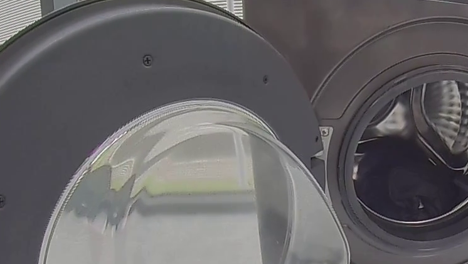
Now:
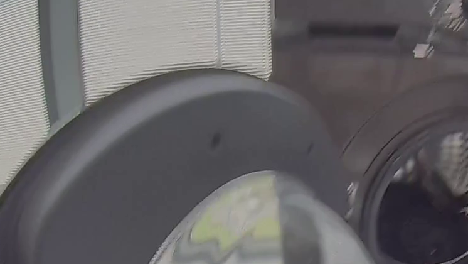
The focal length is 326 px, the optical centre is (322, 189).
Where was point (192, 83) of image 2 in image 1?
[126, 7]
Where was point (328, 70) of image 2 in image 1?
[301, 9]
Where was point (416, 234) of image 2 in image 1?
[404, 189]
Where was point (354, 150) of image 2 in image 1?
[329, 92]
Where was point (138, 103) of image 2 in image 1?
[72, 24]
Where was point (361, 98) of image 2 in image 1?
[336, 38]
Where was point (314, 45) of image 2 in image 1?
out of view
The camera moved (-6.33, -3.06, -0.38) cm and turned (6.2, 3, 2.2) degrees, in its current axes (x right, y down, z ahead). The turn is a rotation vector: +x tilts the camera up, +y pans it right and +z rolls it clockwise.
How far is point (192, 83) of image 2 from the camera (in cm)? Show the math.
Match in image 1: (126, 7)
Lens distortion: too large to triangulate
Depth by eye ≈ 18.7 cm
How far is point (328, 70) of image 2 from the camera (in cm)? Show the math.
Match in image 1: (301, 9)
Lens distortion: too large to triangulate
Depth by eye ≈ 41.2 cm
